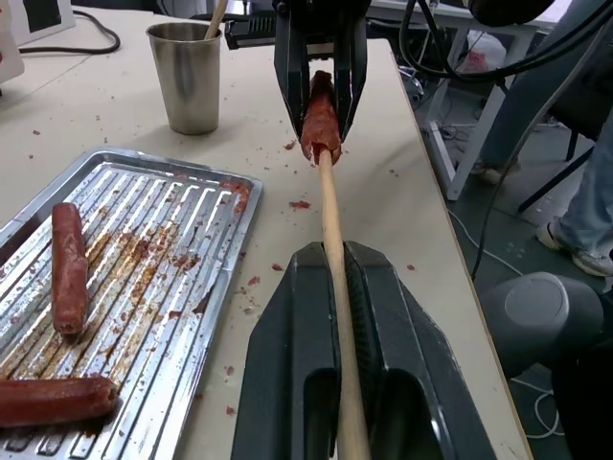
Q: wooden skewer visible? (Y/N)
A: Y
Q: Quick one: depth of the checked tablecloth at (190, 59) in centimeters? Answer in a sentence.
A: I can't see the checked tablecloth here.
